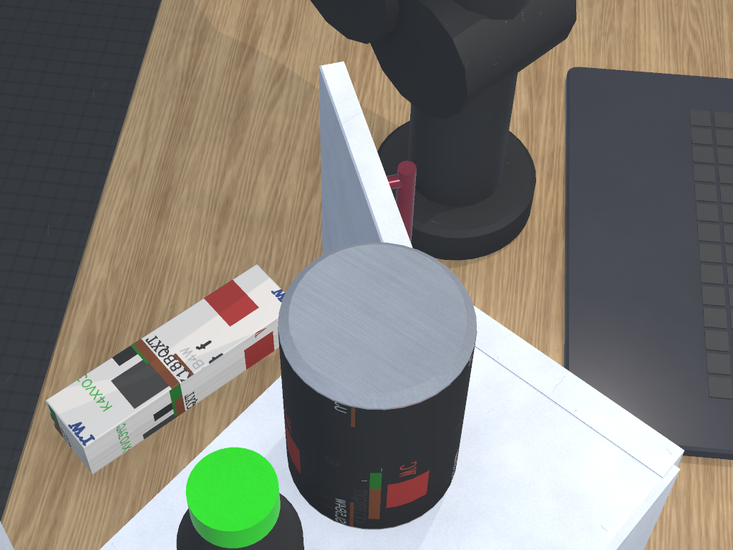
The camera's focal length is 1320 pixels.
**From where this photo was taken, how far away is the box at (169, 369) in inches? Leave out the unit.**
34.2

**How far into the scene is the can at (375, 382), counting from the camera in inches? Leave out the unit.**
18.5

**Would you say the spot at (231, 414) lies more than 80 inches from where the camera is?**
no

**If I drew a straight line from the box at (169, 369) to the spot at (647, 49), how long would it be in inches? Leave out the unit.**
19.7

